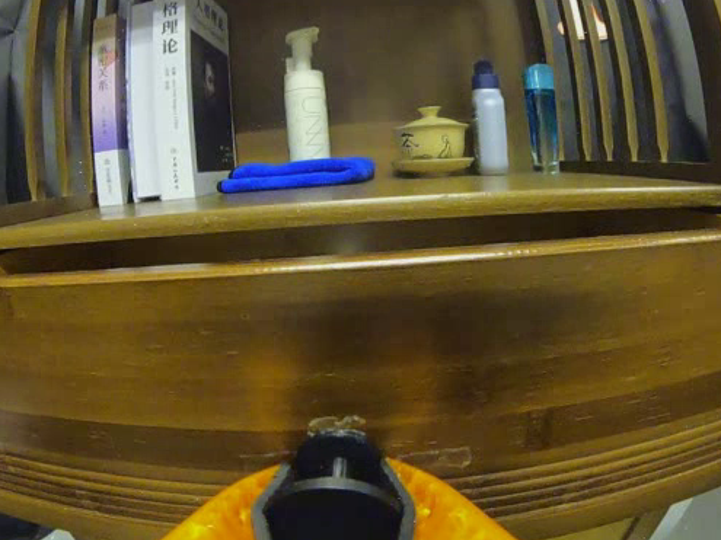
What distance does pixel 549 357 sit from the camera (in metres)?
0.143

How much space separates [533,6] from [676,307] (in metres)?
0.562

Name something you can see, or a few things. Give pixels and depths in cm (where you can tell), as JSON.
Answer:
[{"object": "saucer", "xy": [434, 168], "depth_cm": 46.7}, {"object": "folded blue cloth", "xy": [299, 172], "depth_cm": 43.8}, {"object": "white pump bottle", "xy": [305, 98], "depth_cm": 45.5}, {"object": "clear blue bottle", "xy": [541, 112]}, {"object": "round black drawer knob", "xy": [335, 514], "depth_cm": 10.8}]

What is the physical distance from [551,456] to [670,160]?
0.312 metres

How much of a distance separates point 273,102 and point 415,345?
1.675 ft

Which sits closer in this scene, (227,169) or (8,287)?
(8,287)

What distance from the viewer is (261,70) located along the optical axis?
546mm

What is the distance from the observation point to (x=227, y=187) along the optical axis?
436mm

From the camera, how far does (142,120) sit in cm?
39.9

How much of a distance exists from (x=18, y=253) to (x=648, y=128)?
0.497 m

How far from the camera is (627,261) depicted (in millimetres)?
136

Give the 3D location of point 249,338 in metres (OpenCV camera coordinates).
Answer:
(-0.033, 0.023, 0.138)

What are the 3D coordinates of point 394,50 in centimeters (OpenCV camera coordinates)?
(4.6, -31.9, 54.5)

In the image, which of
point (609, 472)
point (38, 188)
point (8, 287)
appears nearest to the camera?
point (8, 287)

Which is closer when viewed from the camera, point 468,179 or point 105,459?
point 105,459

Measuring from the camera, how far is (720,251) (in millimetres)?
136

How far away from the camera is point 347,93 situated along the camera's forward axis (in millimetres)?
559

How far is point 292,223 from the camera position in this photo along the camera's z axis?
0.807ft
